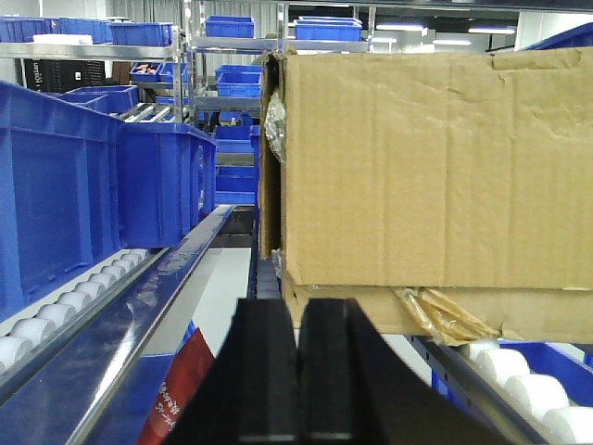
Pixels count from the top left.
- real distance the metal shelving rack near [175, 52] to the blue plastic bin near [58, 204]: 224.7 cm
